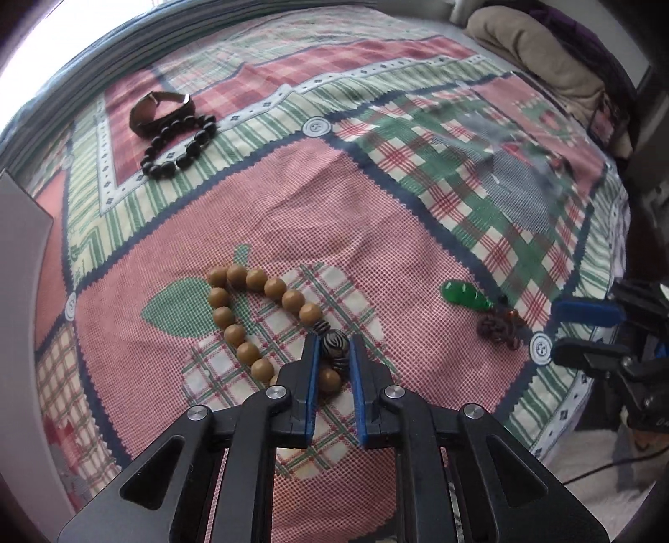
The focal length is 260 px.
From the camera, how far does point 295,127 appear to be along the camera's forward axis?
0.606 feet

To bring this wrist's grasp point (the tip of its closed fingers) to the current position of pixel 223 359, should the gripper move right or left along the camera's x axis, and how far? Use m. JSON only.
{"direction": "left", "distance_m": 0.057}

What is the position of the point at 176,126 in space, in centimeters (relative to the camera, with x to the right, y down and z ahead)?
(-14.6, -14.0, 17.8)

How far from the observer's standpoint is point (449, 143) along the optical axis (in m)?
0.181

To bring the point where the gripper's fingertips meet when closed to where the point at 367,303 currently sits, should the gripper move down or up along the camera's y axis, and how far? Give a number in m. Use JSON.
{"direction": "up", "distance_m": 0.020}

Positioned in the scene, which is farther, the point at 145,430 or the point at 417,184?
the point at 417,184

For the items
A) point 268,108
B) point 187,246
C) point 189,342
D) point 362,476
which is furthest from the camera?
point 268,108

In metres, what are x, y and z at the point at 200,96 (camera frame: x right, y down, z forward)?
(-0.148, -0.201, 0.209)

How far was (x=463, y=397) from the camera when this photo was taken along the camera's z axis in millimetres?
117

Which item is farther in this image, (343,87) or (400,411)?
(343,87)

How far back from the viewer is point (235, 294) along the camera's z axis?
5.29 inches

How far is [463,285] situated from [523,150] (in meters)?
0.198

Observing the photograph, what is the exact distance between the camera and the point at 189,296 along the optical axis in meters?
0.133

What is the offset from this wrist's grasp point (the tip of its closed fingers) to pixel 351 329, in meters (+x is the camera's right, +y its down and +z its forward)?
(0.010, -0.007, 0.000)

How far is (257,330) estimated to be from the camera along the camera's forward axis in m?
0.129

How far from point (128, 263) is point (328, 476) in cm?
17.9

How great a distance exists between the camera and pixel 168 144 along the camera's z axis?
0.580ft

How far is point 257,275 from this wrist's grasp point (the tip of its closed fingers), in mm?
52

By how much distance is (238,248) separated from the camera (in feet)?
0.474

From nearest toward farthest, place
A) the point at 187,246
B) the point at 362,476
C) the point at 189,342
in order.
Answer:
the point at 362,476 < the point at 189,342 < the point at 187,246

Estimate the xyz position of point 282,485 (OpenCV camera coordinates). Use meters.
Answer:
(-0.026, 0.105, 0.096)

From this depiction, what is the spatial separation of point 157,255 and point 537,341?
25.9cm

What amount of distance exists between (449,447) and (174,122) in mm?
294

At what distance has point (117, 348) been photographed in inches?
4.58

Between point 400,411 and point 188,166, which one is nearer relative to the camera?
point 400,411

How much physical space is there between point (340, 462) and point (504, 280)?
14.8cm

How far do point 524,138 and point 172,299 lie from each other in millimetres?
374
